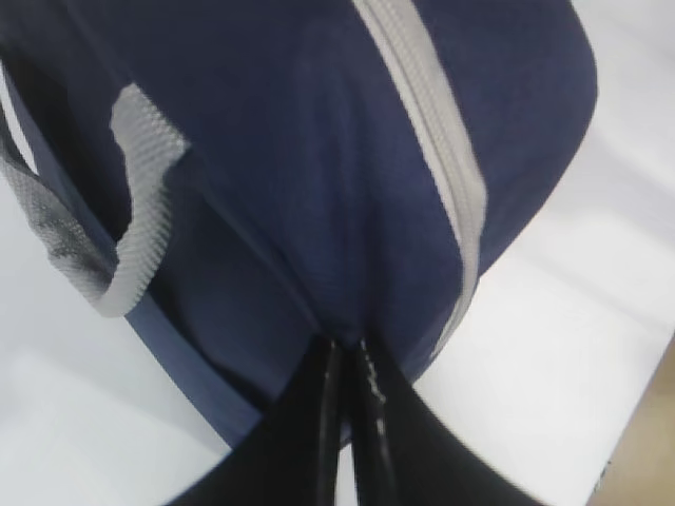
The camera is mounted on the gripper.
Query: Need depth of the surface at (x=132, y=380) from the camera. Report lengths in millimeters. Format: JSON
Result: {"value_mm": 282}
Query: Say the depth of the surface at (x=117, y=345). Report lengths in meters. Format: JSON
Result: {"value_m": 0.288}
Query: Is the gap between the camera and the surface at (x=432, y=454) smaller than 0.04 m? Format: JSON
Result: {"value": false}
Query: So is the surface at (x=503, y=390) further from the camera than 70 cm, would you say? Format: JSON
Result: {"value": false}
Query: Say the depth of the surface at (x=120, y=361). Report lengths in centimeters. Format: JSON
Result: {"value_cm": 28.5}
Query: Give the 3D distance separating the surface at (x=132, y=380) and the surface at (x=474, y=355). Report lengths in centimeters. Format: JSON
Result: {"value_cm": 20.1}
